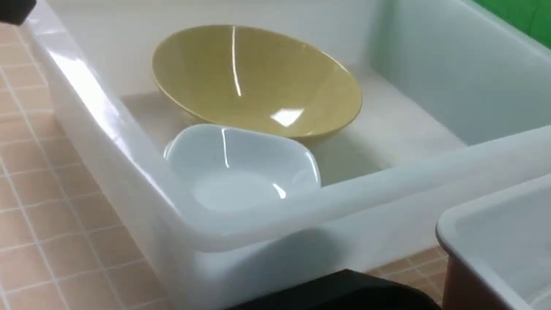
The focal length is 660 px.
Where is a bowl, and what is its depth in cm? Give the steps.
Position in the image: (243, 75)
Edge pixels: (153, 59), (361, 100)
Size in pixels = √((361 − 153)² + (100 − 59)²) = 212 px
Physical size ≈ 22.6 cm
Distance from the camera = focal length × physical size ÷ size in pixels = 660 × 22.6 ÷ 212 = 70.4 cm
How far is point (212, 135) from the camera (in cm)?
57.3
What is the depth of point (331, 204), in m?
0.47
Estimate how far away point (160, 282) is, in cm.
55.9
